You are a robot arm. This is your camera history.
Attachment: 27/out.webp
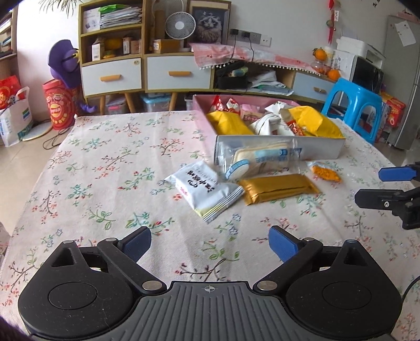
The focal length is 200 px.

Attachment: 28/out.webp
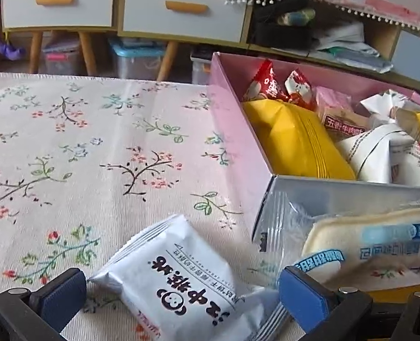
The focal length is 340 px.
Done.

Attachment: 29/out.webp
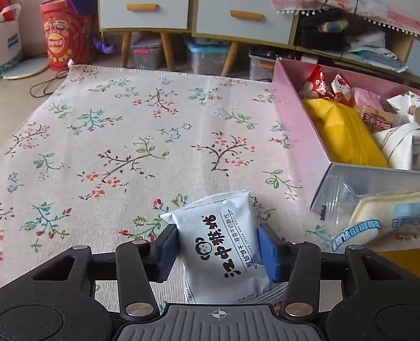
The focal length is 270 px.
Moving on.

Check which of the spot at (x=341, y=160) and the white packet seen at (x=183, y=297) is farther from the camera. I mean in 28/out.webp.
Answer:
the spot at (x=341, y=160)
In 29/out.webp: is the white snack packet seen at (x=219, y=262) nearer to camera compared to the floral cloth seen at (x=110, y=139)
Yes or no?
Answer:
yes
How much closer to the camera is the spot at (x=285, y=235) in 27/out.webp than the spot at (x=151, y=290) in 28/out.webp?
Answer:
24mm
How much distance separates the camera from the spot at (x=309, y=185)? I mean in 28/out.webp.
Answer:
approximately 161mm
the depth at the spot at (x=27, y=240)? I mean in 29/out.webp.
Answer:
approximately 151mm
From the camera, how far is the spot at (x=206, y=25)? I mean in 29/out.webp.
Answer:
approximately 924mm
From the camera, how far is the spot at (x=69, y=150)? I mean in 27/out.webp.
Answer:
approximately 284mm
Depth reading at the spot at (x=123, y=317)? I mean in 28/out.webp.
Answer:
approximately 136mm
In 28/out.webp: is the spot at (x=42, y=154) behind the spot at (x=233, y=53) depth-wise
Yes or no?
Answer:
no
